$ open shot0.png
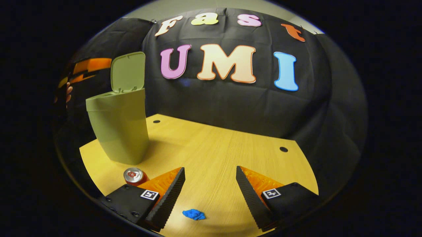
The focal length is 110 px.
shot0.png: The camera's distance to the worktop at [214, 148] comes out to 45.3 cm.
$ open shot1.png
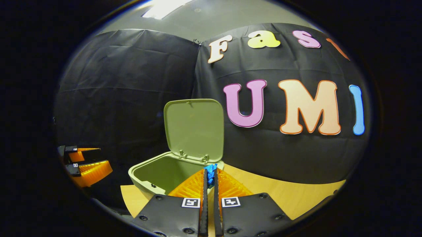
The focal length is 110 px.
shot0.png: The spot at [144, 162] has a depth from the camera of 30.6 cm.
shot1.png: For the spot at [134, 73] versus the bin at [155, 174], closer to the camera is the bin at [155, 174].
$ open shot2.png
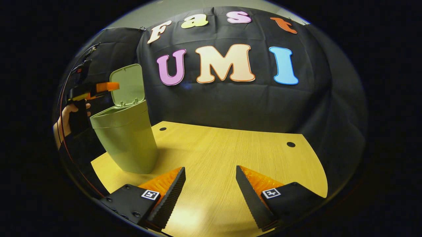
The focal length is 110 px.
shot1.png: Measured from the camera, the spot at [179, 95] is 82.9 cm away.
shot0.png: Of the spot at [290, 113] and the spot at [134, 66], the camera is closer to the spot at [134, 66].
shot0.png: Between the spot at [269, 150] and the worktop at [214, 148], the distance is 28.2 cm.
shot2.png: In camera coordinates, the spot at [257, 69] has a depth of 48.4 cm.
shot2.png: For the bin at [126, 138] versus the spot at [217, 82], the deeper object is the spot at [217, 82].
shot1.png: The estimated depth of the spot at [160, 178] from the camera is 24.9 cm.
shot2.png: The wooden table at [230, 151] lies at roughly 44.8 cm from the camera.
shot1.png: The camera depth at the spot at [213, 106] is 24.4 cm.
